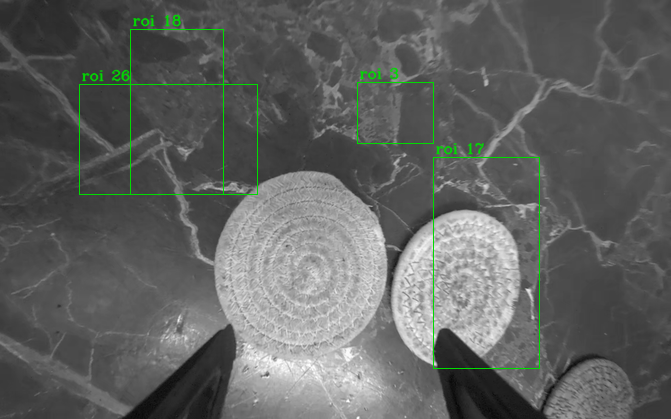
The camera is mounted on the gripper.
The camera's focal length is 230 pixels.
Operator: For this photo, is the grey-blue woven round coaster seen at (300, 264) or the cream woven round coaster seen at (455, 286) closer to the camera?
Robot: the grey-blue woven round coaster
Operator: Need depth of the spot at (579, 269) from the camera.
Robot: 7.8 inches
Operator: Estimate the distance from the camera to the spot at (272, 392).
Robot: 6.0 inches
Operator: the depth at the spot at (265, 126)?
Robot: 5.4 inches
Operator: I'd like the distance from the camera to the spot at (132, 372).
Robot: 5.3 inches
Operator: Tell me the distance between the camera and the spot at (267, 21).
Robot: 5.3 inches
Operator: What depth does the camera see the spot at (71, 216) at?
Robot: 4.8 inches
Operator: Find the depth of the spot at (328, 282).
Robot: 5.8 inches
